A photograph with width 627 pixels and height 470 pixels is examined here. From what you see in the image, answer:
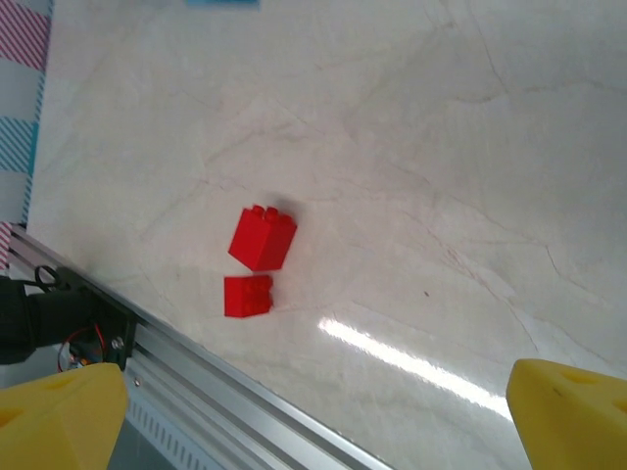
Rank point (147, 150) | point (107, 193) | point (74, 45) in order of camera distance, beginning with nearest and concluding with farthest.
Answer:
point (147, 150) → point (107, 193) → point (74, 45)

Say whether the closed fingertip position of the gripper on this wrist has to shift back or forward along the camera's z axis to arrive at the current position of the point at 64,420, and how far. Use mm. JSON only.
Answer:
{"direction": "back", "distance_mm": 21}

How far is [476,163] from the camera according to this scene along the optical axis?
222mm

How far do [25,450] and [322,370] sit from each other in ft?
0.765

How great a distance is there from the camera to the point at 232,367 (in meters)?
0.335

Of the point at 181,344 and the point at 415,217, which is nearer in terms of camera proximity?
the point at 415,217

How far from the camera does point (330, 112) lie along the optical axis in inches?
11.10

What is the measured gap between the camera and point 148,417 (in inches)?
16.06

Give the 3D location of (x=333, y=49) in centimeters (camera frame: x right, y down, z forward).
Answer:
(1.8, -13.8, 28.2)

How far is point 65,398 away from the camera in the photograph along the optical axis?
73mm

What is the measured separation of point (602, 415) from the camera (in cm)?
6.5

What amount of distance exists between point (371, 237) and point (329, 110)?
10.0cm

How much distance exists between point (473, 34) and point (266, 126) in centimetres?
16.4

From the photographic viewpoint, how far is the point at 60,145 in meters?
0.554

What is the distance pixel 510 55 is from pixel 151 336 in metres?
0.401

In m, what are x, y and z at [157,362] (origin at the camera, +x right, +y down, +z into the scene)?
(-0.159, 0.133, 0.402)

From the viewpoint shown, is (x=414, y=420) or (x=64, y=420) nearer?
(x=64, y=420)

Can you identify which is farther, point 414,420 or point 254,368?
point 254,368

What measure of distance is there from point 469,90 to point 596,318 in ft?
0.459

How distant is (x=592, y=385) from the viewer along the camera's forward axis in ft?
0.244

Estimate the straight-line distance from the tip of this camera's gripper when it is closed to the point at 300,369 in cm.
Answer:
21.1

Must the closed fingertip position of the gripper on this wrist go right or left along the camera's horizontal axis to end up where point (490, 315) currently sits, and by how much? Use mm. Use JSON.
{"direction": "right", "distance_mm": 101}

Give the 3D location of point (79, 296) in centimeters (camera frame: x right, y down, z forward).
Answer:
(-27.4, 7.2, 45.7)

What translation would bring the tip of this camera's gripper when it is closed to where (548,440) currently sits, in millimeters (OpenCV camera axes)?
(48, 7, -14)

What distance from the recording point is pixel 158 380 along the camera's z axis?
399 mm

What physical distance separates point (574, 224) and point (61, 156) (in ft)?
2.029

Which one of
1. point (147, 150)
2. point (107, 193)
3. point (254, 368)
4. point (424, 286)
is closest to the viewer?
point (424, 286)
